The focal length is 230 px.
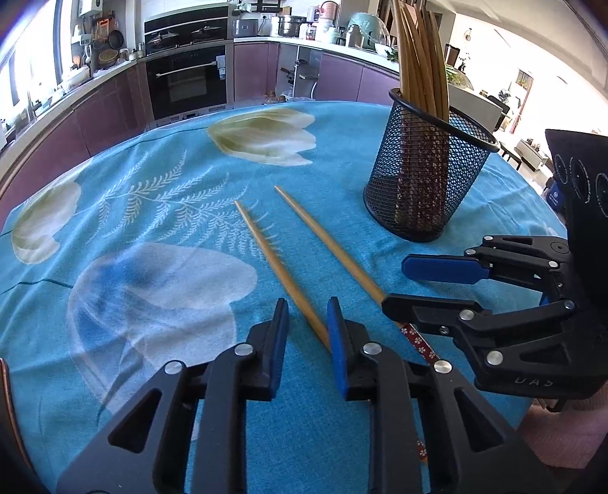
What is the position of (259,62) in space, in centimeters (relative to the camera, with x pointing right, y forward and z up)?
(-44.8, 167.7, 172.7)

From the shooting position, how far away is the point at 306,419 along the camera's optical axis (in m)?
0.092

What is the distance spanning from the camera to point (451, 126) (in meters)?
0.098

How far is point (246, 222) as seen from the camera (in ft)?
0.540

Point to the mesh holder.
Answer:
(429,182)

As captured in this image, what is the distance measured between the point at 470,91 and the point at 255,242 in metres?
1.047

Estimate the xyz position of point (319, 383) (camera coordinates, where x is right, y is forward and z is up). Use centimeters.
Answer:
(0.6, 10.4, -7.1)

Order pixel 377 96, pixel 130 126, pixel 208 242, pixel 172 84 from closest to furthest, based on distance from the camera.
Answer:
pixel 208 242, pixel 377 96, pixel 130 126, pixel 172 84

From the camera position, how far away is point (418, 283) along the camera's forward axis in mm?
149

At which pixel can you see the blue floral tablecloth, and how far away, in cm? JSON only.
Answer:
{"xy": [152, 227], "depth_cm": 14.9}

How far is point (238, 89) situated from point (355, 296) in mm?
2403

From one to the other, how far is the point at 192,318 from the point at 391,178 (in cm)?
16.2

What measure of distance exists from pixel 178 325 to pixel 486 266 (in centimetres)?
18.6

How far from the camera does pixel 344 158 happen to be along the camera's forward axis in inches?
9.11

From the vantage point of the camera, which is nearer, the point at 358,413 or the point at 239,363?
the point at 239,363

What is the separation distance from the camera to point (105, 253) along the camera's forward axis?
0.422ft

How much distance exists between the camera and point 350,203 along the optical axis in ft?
0.624

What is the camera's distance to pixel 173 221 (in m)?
0.156

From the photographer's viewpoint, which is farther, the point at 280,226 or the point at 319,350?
the point at 280,226
